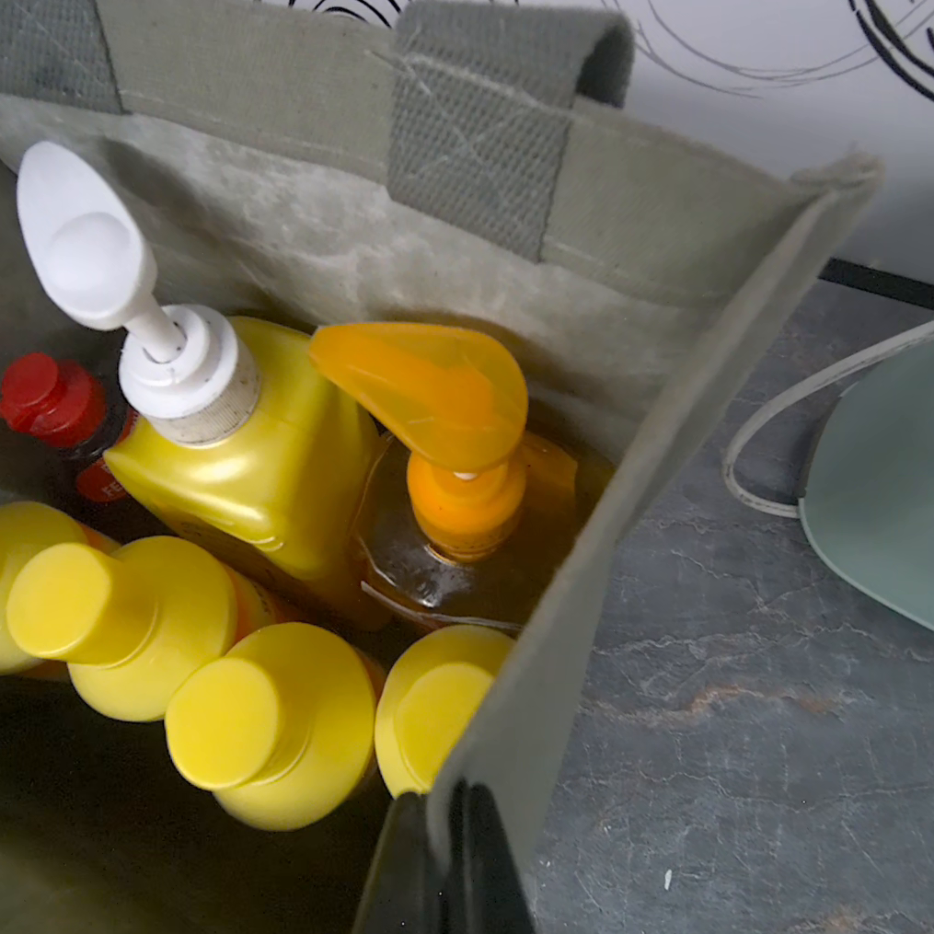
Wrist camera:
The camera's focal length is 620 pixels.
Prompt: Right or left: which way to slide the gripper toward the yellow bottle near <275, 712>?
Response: Left

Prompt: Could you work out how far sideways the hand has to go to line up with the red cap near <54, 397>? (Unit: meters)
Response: Left by 0.137 meters

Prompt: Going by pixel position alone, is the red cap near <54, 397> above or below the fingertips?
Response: Above

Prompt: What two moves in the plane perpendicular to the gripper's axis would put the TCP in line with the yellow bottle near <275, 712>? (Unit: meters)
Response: Left by 0.039 meters, then down by 0.024 meters

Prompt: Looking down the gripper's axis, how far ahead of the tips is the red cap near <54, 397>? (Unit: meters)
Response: Roughly 0.141 meters

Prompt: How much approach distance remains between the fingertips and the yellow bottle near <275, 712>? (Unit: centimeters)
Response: Roughly 4.1 centimeters

